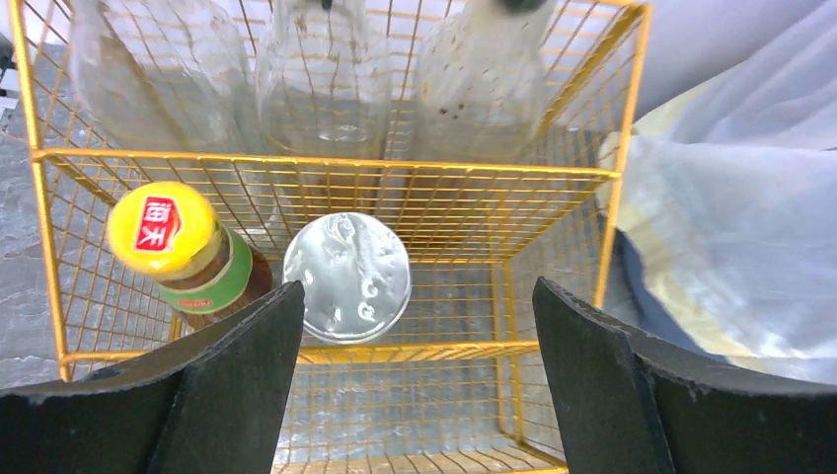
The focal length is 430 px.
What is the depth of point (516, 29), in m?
0.14
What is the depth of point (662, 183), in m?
0.26
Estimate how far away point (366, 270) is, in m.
0.19
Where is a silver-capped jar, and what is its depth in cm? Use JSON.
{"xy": [346, 259], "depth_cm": 18.8}
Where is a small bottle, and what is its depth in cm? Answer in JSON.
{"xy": [173, 242], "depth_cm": 13.9}
